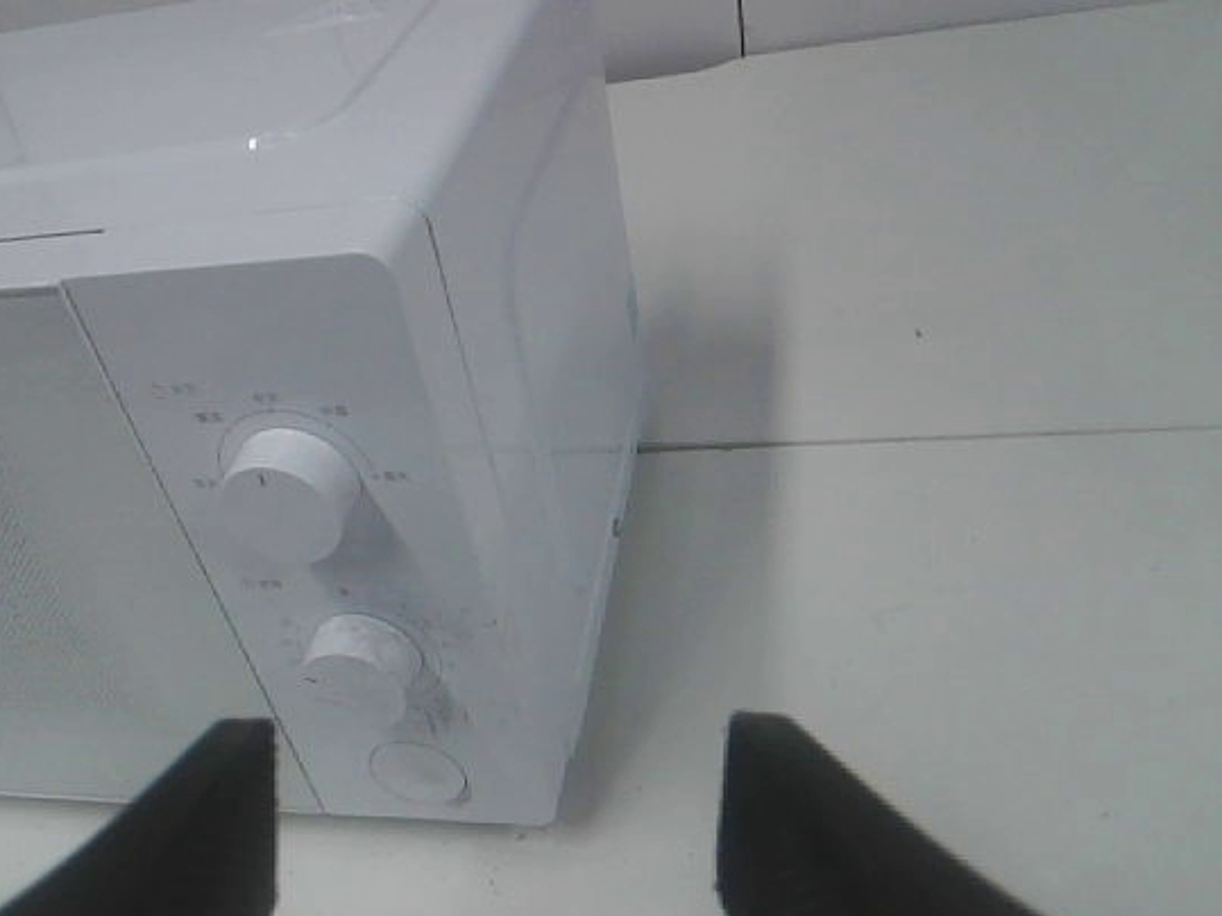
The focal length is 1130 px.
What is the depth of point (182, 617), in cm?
37.7
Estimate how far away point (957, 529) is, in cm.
51.0
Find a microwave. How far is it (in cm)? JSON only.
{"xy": [207, 363], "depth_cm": 30.2}
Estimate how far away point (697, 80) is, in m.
1.018
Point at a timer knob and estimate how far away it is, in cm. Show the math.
Location: (286, 488)
Endpoints: (230, 469), (346, 520)
Size in the image = √((346 - 230)² + (520 - 469)²) = 127 px
Actual size ≈ 3.4 cm
Distance from the camera = focal length × actual size / size in the image = 1130 × 3.4 / 127 = 30.3 cm
